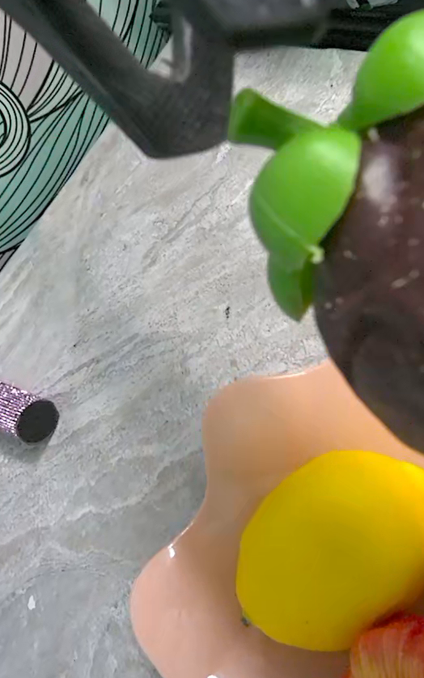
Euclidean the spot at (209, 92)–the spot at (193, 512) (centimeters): 29.1
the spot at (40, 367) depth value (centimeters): 48.6
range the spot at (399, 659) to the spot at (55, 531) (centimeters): 26.8
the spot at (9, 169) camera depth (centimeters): 61.7
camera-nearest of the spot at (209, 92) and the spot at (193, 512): spot at (209, 92)
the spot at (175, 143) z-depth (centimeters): 9.3
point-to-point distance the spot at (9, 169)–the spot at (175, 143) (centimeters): 59.2
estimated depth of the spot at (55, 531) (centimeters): 40.6
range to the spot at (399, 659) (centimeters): 19.4
